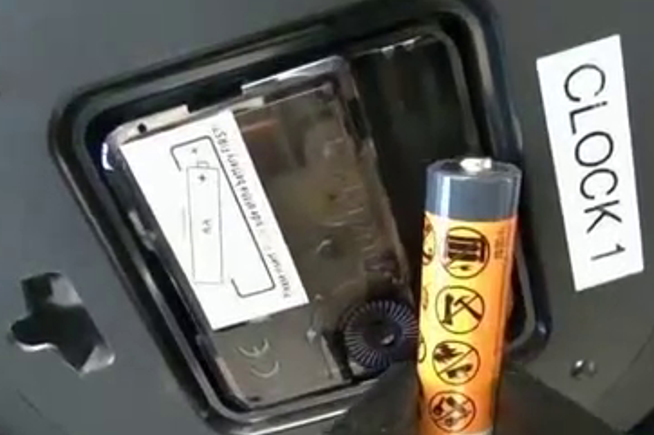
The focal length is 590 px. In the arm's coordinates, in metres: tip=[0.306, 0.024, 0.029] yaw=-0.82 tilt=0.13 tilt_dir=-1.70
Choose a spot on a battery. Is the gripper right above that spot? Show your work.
Battery: at (474, 183)
Where the gripper would land: (449, 387)
Error right in the image: about -0.001 m
Error up in the image: about 0.043 m
Image right, in the arm's axes = (cos(yaw), sin(yaw)) = (cos(-0.82), sin(-0.82)) = (0.682, -0.731)
Image up, in the arm's axes = (-sin(yaw), cos(yaw)) = (0.731, 0.682)
Move = error right * image right + error up * image up = -0.001 * (0.682, -0.731) + 0.043 * (0.731, 0.682) = (0.031, 0.030) m
New position = tip + move = (0.306, 0.024) + (0.031, 0.030) = (0.337, 0.054) m
Distance to move = sqrt(0.031^2 + 0.030^2) = 0.043 m
Lined up (within 0.02 m)? 0.043 >= 0.02, so no
